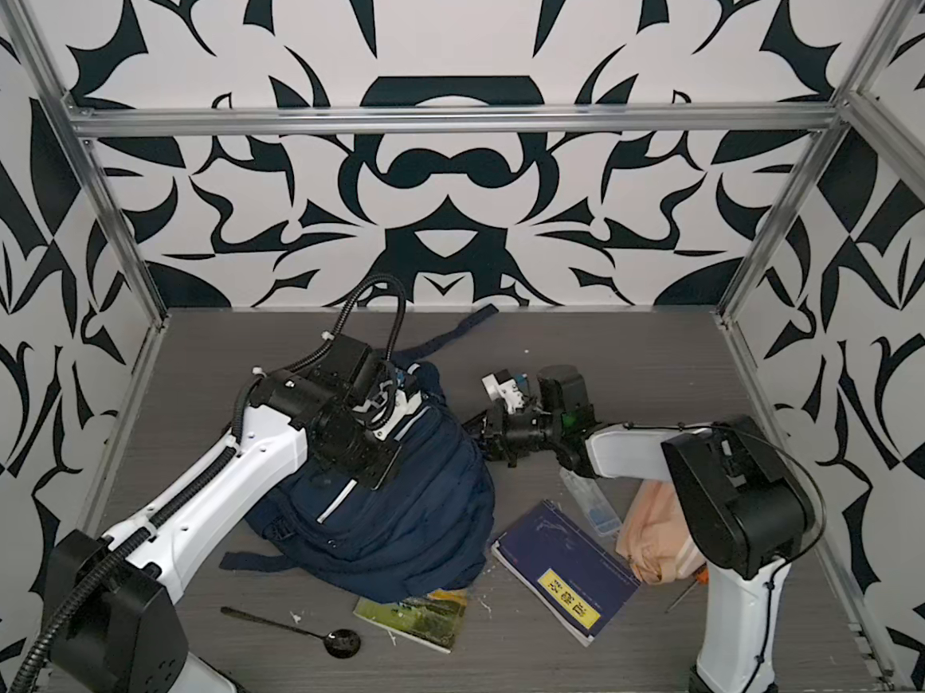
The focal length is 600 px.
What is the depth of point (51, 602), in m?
0.444
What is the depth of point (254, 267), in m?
1.205
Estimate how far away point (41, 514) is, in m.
0.909
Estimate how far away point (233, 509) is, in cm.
50.8
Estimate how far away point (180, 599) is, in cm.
46.9
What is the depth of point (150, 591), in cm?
41.6
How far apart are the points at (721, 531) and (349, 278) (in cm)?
87.5
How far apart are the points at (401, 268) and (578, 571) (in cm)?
64.8
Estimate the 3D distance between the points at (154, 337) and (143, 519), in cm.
91.3
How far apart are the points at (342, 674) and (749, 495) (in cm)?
55.7
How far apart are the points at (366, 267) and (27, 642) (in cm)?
83.0
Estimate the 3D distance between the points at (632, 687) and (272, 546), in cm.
52.7
